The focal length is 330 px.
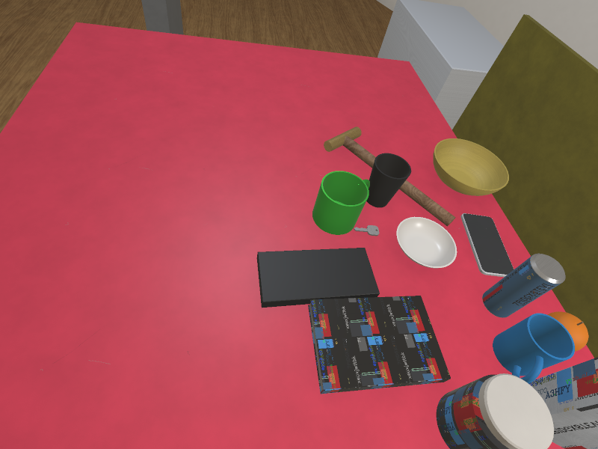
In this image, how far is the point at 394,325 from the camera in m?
0.527

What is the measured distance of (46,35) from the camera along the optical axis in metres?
2.072

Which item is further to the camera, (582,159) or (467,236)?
(582,159)

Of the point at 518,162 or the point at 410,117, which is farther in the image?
the point at 518,162

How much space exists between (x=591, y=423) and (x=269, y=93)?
90.0 cm

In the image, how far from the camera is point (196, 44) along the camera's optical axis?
1019mm

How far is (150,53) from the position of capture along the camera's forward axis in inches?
37.17

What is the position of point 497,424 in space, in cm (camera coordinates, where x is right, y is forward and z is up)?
(21.9, 37.0, -22.1)

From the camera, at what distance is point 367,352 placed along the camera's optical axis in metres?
0.494

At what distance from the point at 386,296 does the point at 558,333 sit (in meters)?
0.258

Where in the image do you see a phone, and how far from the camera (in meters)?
[486, 245], 0.685 meters

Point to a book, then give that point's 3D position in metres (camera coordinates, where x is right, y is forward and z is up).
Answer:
(374, 343), at (0.114, 0.504, -0.180)

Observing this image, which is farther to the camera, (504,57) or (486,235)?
(504,57)

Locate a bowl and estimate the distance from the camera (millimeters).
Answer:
[426, 242], 669 millimeters

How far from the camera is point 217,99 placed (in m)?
0.862

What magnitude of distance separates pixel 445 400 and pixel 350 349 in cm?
14.3

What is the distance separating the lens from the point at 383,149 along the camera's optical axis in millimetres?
845

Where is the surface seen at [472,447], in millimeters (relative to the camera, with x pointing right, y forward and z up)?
(212, 408, -272)

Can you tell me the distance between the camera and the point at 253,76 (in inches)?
37.69

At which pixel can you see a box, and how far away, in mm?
(314, 276), 558 mm

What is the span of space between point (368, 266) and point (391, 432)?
0.247 metres
